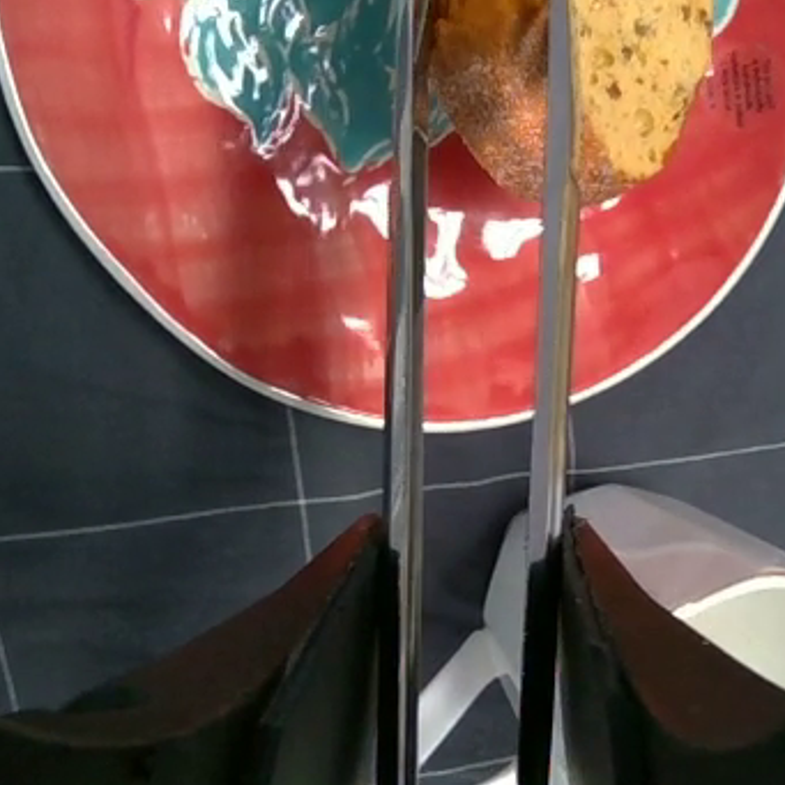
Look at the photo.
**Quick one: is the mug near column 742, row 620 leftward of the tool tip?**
no

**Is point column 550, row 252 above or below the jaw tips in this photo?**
above

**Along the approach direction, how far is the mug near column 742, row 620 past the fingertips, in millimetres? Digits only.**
27

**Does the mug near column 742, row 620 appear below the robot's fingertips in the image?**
yes

